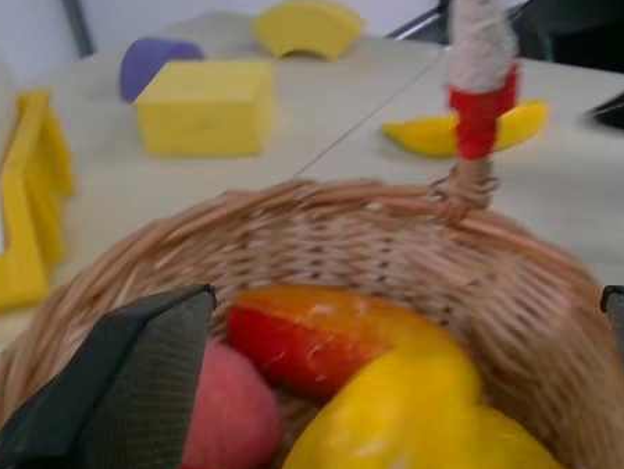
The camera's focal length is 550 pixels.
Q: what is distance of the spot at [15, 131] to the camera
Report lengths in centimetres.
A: 41.7
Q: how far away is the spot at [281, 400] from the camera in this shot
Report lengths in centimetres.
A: 24.5
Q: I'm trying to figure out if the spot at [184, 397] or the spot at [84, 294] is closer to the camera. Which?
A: spot at [184, 397]
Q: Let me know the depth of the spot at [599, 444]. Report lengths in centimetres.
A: 17.0
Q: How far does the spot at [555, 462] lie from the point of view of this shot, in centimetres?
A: 17.3
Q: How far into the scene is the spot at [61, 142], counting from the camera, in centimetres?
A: 44.3
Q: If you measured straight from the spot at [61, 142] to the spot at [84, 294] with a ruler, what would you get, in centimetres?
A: 28.1
